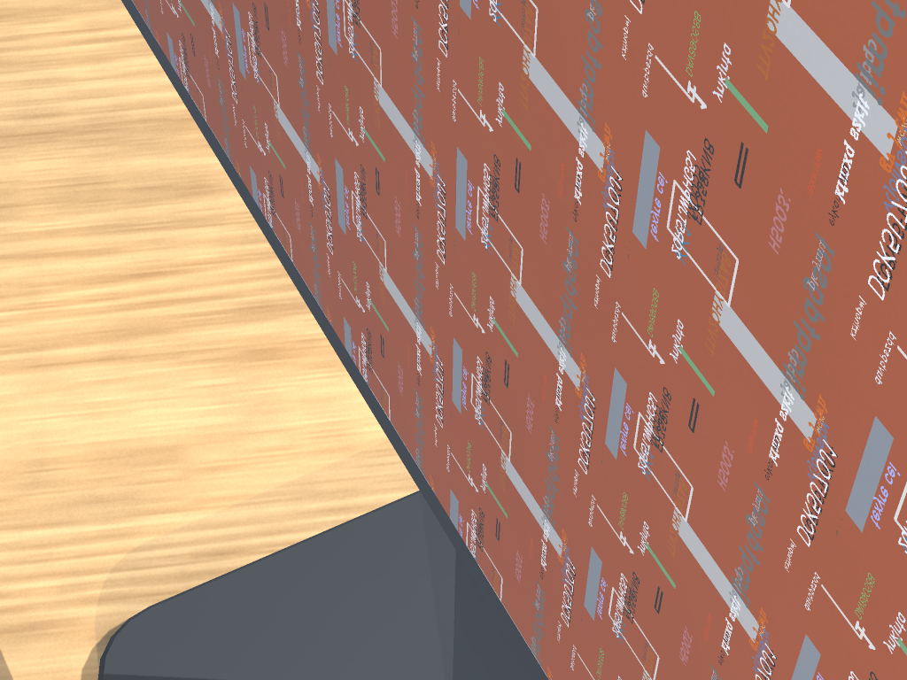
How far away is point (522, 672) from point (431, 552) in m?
0.14

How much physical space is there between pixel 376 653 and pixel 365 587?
24 mm

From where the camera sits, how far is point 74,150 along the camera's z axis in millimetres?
741

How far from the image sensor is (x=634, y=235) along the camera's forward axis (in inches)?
11.67

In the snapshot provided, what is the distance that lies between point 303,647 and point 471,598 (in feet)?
0.36

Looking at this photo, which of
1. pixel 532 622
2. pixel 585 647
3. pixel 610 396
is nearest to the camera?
pixel 610 396

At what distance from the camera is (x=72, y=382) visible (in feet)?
2.21

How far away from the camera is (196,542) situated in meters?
0.63

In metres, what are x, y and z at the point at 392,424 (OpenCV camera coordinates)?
(-0.015, 0.021, 0.472)

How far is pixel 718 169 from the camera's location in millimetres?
262

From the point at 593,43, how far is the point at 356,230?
16.0 cm

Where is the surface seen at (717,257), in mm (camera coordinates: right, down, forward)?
(38, -12, 273)

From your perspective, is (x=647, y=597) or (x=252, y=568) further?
(x=252, y=568)

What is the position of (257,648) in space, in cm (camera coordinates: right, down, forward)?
(-6.1, 9.6, 59.8)

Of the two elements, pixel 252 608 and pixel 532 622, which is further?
pixel 252 608

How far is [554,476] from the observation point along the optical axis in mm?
374

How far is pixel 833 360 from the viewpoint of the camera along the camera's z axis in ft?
0.83

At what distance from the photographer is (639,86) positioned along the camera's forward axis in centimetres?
27.5

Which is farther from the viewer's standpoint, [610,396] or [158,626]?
[158,626]

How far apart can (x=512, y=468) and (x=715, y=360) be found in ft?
0.38

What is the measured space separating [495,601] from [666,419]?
14.7 cm

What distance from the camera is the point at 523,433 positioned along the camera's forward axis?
0.38 metres

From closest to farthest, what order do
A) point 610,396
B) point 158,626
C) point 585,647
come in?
point 610,396, point 585,647, point 158,626
